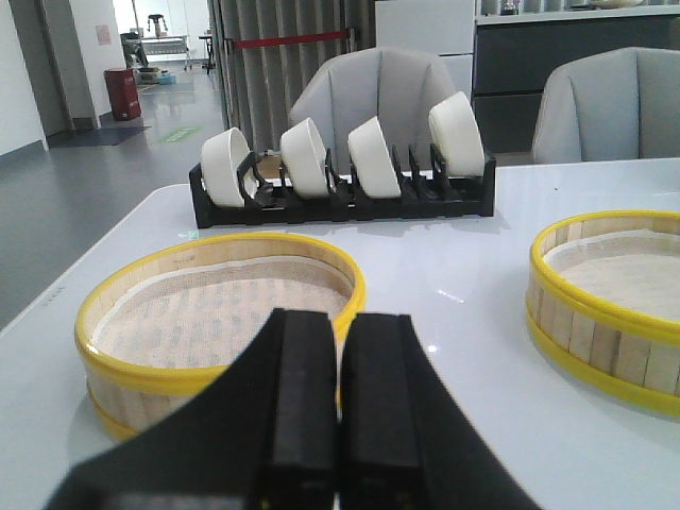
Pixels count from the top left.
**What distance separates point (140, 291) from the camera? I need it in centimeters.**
47.1

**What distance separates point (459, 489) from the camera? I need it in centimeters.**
6.7

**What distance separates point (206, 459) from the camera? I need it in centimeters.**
6.6

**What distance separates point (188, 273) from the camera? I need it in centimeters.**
50.4

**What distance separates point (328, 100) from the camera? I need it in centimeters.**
144.7

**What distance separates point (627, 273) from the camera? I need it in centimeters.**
46.8

